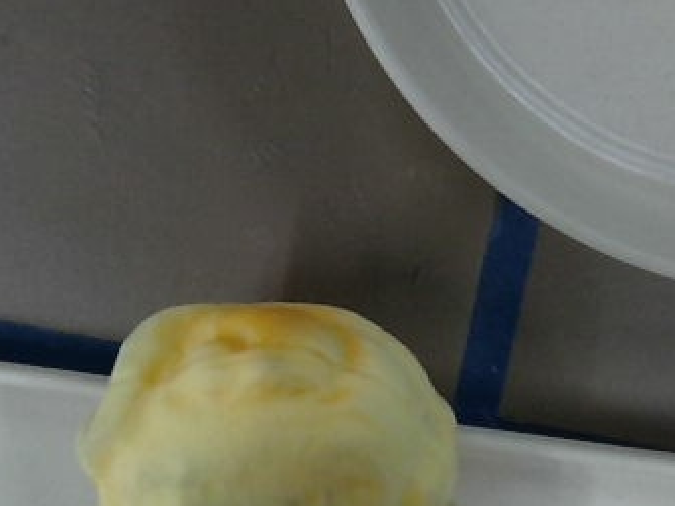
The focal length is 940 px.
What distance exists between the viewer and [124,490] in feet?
0.53

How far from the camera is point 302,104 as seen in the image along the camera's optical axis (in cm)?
19.7

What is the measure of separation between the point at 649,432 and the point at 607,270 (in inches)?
1.44

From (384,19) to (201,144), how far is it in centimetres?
5.1

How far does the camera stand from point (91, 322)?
0.672 feet

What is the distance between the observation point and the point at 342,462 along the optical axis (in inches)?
6.09

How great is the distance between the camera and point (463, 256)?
20.1cm

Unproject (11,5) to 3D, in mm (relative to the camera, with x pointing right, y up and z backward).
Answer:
(-69, 52, -196)

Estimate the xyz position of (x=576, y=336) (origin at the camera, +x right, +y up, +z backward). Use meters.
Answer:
(0.051, -0.018, -0.202)

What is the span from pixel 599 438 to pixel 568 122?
0.226 ft

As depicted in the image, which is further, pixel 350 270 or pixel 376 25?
pixel 350 270

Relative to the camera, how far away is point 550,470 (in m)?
0.20

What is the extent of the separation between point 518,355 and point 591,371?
1.6 cm

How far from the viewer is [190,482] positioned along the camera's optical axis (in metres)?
0.16

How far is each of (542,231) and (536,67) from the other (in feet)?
0.11

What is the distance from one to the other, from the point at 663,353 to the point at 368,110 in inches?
3.19

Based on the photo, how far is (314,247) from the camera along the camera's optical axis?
0.20 m

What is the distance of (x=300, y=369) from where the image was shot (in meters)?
0.16

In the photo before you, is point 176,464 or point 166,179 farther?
point 166,179

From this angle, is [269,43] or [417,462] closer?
[417,462]

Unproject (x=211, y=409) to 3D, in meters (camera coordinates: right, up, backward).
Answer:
(-0.021, -0.026, -0.157)
